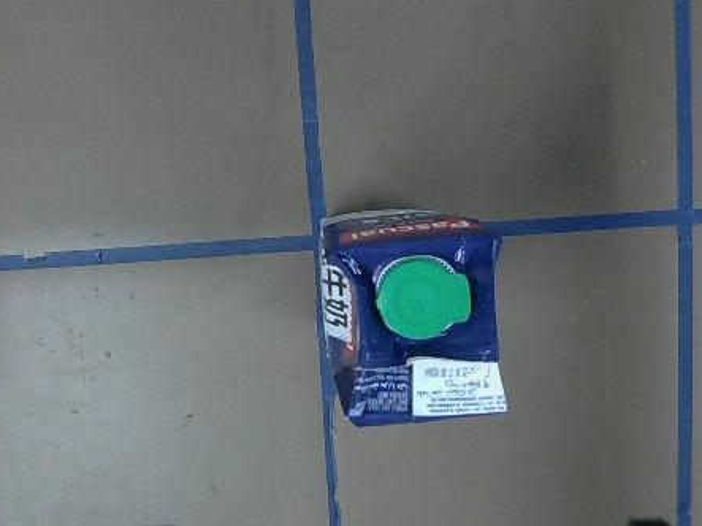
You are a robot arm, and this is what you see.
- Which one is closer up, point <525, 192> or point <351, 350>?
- point <351, 350>
